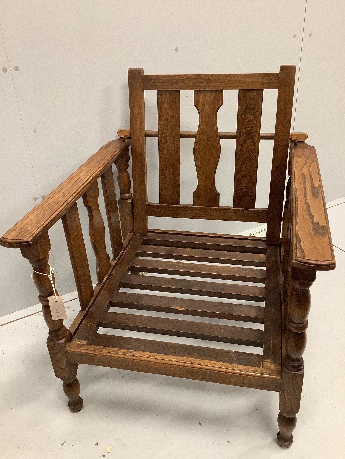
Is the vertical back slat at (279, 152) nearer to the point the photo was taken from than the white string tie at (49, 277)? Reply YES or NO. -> NO
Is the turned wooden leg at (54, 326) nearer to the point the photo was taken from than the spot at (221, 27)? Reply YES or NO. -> YES
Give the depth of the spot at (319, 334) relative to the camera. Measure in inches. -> 73.8 in
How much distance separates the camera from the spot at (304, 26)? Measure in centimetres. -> 211.4 cm
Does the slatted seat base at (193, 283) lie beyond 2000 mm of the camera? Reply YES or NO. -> NO
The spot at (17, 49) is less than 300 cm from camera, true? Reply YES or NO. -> YES
